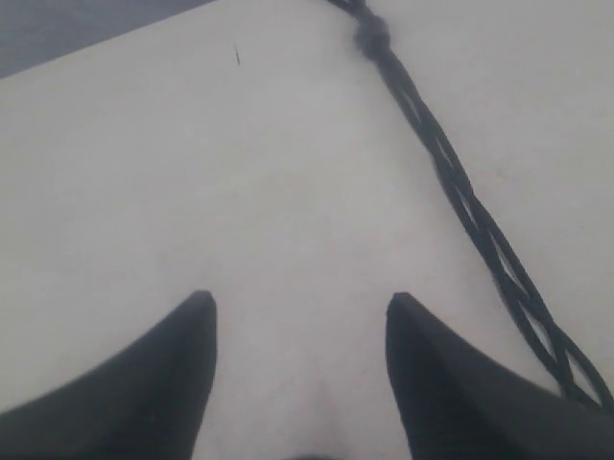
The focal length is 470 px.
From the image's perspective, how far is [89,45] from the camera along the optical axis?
45.8 cm

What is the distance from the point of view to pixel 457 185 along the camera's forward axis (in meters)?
0.361

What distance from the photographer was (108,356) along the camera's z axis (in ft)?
1.073

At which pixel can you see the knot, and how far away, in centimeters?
(372,37), 40.7 centimeters

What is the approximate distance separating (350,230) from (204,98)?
180 mm

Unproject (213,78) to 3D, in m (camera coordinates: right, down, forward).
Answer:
(-0.083, -0.118, 0.427)

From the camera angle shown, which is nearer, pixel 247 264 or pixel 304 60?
pixel 247 264

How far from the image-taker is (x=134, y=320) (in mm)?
336

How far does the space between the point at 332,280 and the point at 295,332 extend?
0.146ft

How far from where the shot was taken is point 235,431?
0.989ft

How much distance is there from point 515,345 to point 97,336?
11.16 inches

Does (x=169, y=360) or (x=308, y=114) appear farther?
(x=308, y=114)

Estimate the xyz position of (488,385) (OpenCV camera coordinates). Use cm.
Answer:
(2.9, 2.8, 7.5)

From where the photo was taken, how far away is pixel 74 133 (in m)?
0.411

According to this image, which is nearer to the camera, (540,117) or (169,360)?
(169,360)

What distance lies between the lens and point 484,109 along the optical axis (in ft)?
1.283

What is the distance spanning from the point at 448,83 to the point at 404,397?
0.350m

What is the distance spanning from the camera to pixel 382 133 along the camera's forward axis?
0.389 m
